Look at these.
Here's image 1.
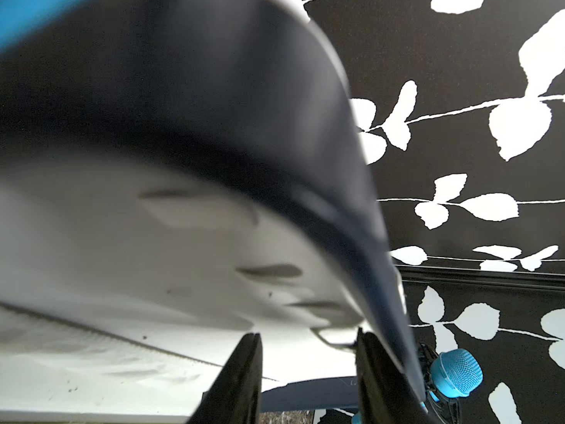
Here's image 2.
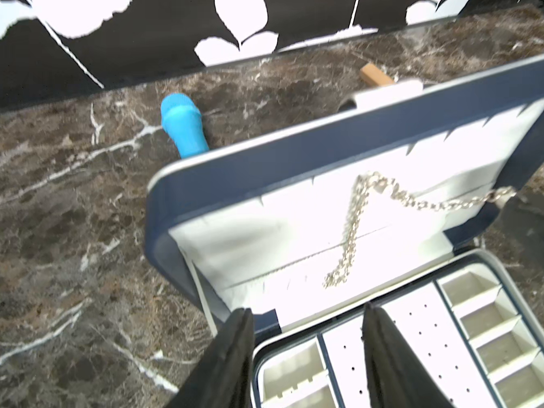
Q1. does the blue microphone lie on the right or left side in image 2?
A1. left

